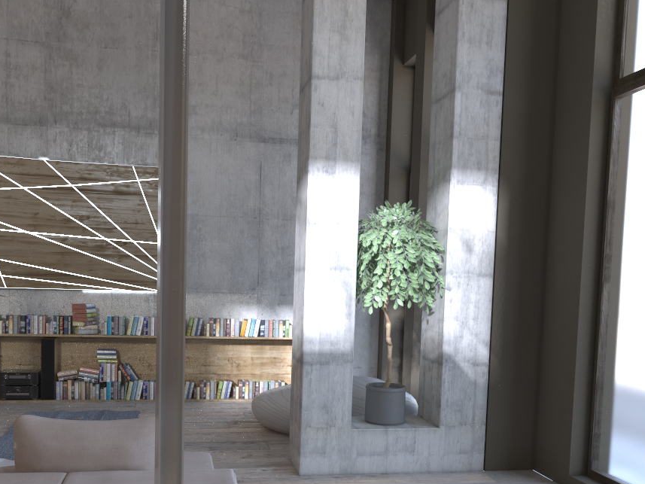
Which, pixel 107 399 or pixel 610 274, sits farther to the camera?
pixel 107 399

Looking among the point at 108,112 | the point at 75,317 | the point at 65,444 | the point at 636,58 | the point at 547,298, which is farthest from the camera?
the point at 108,112

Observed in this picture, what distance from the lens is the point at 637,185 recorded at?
15.7ft

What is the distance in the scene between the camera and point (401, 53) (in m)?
8.74

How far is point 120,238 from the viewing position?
8025mm

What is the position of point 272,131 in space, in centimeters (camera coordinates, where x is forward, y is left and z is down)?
(852, 64, -137)

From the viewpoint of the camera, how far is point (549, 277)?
5412 mm

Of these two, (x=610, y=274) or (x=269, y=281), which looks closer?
(x=610, y=274)

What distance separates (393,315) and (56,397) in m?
4.27

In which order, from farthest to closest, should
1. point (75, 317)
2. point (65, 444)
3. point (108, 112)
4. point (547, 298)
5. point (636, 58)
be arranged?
point (108, 112), point (75, 317), point (547, 298), point (636, 58), point (65, 444)

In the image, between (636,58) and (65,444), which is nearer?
(65,444)

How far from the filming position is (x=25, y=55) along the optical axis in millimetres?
7935

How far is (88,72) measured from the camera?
8.08 m

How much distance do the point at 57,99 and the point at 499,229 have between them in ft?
17.9

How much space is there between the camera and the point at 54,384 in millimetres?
7544

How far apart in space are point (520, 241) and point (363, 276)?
1327mm

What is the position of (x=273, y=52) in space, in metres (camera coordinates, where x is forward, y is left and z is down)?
(8.57, 0.61, -2.33)

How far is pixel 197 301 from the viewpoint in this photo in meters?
8.21

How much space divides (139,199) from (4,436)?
10.8 ft

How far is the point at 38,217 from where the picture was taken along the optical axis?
7.77 metres

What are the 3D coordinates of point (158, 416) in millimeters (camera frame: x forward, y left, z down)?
(1499, 384, 407)

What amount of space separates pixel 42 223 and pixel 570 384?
6032 millimetres

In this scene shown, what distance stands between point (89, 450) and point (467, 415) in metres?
3.62
